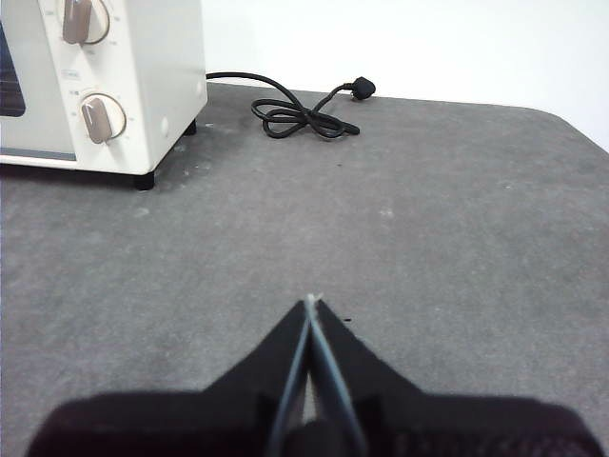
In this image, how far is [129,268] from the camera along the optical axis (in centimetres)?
32.0

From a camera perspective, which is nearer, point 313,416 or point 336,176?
point 313,416

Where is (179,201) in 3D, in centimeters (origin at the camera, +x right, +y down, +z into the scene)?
(-12.5, -2.4, 40.4)

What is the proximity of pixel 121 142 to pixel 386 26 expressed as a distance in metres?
0.480

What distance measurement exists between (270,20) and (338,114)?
19.0 cm

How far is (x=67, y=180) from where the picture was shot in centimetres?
41.6

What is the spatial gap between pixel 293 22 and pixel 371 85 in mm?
156

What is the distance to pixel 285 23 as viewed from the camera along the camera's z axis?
67.8 cm

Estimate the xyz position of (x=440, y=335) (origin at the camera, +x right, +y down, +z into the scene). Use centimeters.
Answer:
(8.6, 7.3, 28.9)

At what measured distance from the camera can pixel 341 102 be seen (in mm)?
697

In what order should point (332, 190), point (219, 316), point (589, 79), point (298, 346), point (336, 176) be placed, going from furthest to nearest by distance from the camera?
1. point (589, 79)
2. point (336, 176)
3. point (332, 190)
4. point (219, 316)
5. point (298, 346)

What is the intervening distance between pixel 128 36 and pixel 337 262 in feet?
0.759

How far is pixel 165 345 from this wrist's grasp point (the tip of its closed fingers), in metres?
0.165

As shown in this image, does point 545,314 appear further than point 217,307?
Yes

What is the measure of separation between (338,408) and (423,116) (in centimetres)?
64.1

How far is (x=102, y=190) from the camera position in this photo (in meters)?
0.406

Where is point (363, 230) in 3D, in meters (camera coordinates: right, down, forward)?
(0.047, 0.003, 0.388)

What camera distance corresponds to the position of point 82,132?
1.184 ft

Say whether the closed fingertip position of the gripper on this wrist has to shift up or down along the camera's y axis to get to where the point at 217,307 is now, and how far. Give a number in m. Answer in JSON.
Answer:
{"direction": "down", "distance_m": 0.029}

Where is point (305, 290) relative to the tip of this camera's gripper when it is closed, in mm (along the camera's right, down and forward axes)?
(-4, 21, 181)

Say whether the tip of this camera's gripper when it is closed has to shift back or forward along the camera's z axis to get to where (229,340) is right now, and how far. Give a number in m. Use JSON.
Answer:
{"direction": "forward", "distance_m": 0.138}

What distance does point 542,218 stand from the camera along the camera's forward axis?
431 millimetres

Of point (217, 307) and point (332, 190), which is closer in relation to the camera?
point (217, 307)

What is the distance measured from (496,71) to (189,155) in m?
0.518

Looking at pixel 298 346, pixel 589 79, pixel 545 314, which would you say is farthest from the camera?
pixel 589 79

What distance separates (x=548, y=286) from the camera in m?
0.343

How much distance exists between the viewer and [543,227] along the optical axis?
41.8cm
